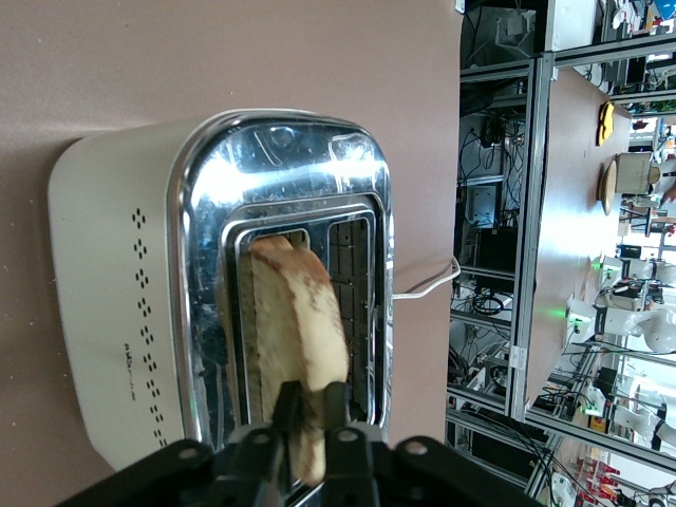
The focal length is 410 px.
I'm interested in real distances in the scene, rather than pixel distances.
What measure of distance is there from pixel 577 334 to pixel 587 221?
54.8cm

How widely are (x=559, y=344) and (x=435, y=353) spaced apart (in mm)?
1264

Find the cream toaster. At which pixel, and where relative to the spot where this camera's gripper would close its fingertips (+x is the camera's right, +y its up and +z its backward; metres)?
(111, 306), offset (-0.104, 0.034, -0.040)

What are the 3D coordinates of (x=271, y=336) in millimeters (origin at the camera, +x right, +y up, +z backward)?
(-29, -34, -173)

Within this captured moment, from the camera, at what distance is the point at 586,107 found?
160.8 centimetres

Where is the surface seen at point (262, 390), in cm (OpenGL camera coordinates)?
(-3.6, -6.2, -18.6)

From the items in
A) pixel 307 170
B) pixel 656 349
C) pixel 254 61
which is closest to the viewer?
pixel 307 170

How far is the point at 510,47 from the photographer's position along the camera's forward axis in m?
1.400

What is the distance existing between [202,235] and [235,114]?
5.4cm

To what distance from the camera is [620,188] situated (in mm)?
2470

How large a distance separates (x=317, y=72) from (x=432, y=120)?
0.895 ft

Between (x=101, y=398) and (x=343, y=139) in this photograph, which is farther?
(x=101, y=398)

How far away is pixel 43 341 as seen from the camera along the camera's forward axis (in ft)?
0.905

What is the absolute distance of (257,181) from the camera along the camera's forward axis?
0.176 metres

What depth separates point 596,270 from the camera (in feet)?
7.782

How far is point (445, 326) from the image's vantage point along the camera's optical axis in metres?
0.790

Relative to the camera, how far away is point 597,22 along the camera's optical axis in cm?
157.8

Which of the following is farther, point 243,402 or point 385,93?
point 385,93
